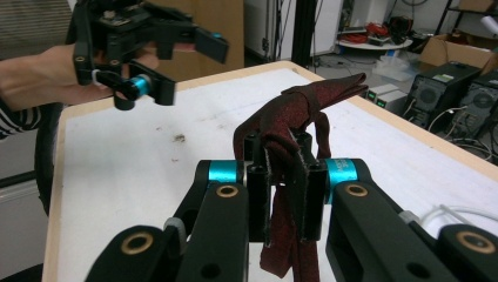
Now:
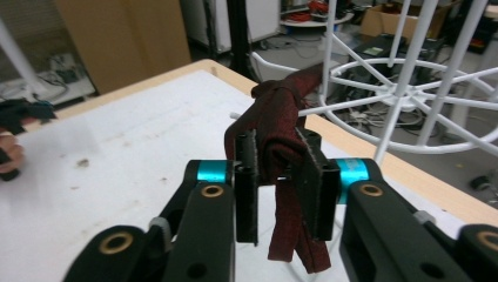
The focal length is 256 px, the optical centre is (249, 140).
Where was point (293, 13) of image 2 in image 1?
[349, 34]
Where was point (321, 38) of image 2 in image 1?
[376, 61]
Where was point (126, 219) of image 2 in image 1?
hidden
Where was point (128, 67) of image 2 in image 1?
[185, 66]
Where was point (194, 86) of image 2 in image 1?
[281, 82]
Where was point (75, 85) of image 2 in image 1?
hidden
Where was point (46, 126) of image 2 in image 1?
[139, 100]
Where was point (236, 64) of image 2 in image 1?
hidden
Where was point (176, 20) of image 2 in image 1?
[237, 27]
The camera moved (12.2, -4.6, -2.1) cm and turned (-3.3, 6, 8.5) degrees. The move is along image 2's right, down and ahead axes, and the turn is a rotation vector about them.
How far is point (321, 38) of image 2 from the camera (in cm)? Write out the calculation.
Same point in image 1: (376, 61)
Lens distortion: small
Without the rotation = (376, 61) rotated by (3.3, -6, -8.5) degrees = (333, 33)
Shift in x = 333 - 321 = 12 px
Pixels from centre = 333 - 249 = 84 px
Depth = (focal length * move right - pixels from centre * move ahead) / shift = (256 * 12.2 - 84 * (-2.1)) / 12 = (3123.2 - (-176.4)) / 12 = 3299.6 / 12 = 275.0 cm
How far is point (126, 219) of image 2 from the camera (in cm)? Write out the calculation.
Same point in image 1: hidden, so can't triangulate
Depth by eye ~ 34.0 cm
